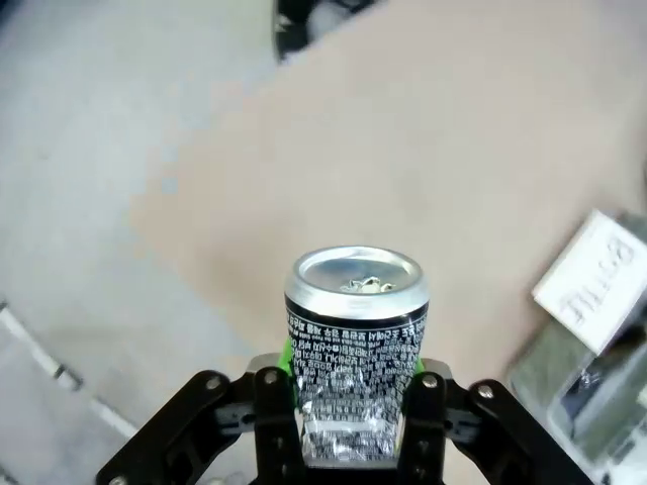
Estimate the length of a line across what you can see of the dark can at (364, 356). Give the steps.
Real span ~ 4.0 cm
Endpoints: (291, 356), (419, 356)
Span in pixels = 419 - 291 = 128 px
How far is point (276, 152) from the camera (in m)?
0.263
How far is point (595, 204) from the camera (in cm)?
33.7
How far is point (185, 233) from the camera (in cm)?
26.4
